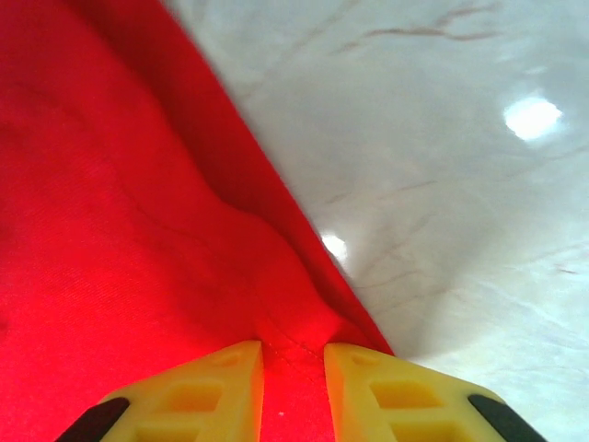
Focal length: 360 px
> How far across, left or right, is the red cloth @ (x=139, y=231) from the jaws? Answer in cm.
From here, 3.3 centimeters to the left.
